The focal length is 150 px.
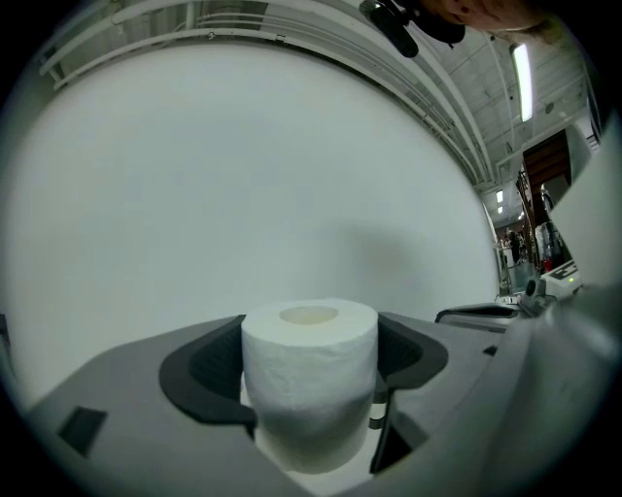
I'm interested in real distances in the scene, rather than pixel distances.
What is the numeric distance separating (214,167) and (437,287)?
61.6 cm

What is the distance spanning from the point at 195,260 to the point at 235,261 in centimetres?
5.4

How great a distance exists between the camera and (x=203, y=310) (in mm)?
153

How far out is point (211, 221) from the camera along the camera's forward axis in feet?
0.589

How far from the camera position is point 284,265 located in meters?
0.203

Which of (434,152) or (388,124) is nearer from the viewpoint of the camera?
(388,124)

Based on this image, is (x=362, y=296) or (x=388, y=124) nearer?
(x=362, y=296)

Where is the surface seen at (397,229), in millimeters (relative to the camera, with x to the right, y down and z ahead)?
(207, -41, 318)

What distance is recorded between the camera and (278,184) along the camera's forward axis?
0.229 metres

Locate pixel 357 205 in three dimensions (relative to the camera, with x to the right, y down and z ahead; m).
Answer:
(0.094, -0.084, 0.282)

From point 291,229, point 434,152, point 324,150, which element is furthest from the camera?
point 434,152

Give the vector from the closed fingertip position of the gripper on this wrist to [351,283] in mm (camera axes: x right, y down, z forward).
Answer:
(60, 9, 126)

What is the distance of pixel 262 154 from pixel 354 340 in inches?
11.48

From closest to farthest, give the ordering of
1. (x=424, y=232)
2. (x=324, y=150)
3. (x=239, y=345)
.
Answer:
(x=239, y=345) < (x=324, y=150) < (x=424, y=232)

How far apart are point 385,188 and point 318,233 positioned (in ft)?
0.794

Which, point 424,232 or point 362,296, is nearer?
point 362,296

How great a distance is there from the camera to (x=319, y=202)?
0.250 metres

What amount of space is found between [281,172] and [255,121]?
153 millimetres

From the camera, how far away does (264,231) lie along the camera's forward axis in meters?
0.204

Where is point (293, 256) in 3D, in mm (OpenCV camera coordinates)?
(-26, 14, 211)

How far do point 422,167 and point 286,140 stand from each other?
59.1cm

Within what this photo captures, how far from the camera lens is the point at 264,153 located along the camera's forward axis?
23.4 centimetres

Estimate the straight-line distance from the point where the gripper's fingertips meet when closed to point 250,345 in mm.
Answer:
60

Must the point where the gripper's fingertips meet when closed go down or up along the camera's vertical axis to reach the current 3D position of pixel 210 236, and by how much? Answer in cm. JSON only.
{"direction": "up", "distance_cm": 6.8}

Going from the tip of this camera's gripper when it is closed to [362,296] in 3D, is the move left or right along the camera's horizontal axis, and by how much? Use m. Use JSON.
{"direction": "right", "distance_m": 0.082}

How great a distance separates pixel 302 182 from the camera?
0.247 m

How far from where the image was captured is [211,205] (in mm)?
184
